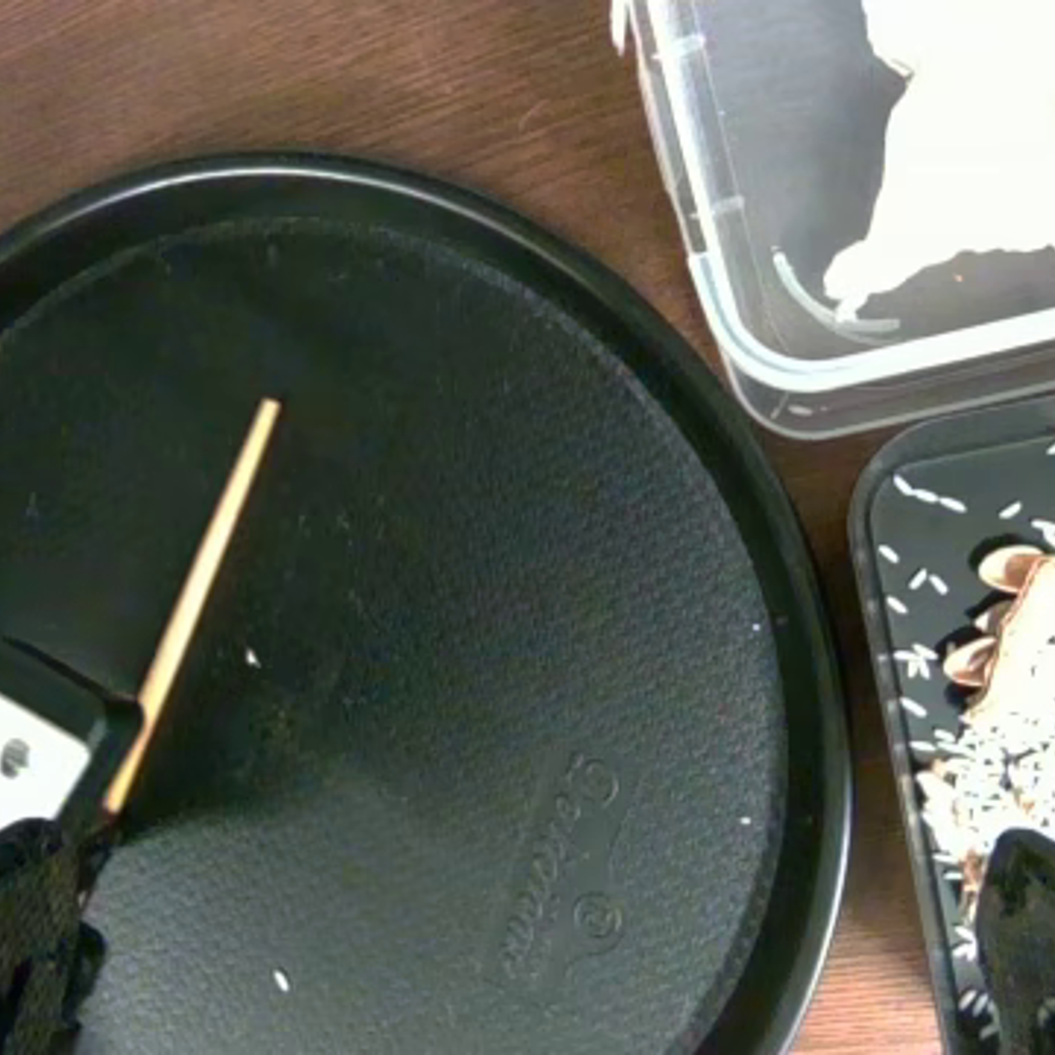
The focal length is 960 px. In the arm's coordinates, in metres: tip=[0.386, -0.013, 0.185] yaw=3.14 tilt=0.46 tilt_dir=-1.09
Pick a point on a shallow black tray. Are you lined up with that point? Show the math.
Shallow black tray: at (487, 816)
Going straight down, the gripper lands at: (672, 632)
Offset right in the image ~ -0.056 m
Offset up in the image ~ -0.059 m
Image right, in the arm's axes = (cos(yaw), sin(yaw)) = (cos(3.14), sin(3.14)) = (-1.000, 0.002)
Image up, in the arm's axes = (-sin(yaw), cos(yaw)) = (-0.002, -1.000)
Move = offset right * image right + offset up * image up = -0.056 * (-1.000, 0.002) + (-0.059) * (-0.002, -1.000) = (0.056, 0.059) m
New position = tip + move = (0.386, -0.013) + (0.056, 0.059) = (0.442, 0.046) m
Distance to move = sqrt(0.056**2 + 0.059**2) = 0.081 m
Lined up (within 0.02 m)? 0.081 >= 0.02, so no
